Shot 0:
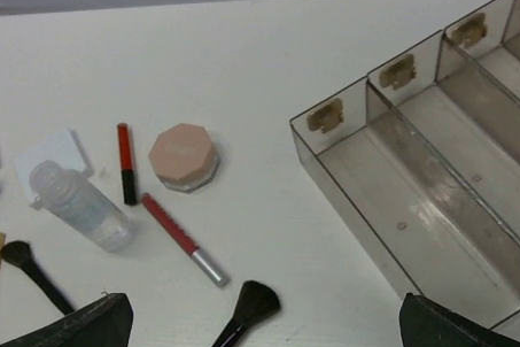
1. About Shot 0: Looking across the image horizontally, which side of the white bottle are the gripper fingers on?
Right
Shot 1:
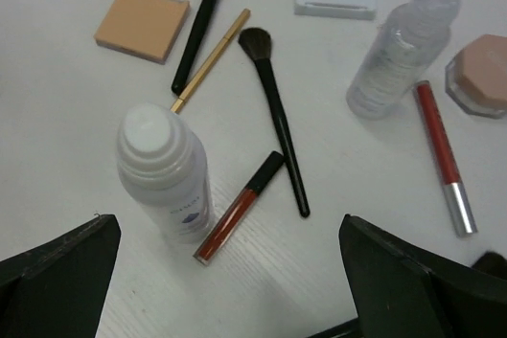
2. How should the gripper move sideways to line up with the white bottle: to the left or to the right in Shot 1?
Right
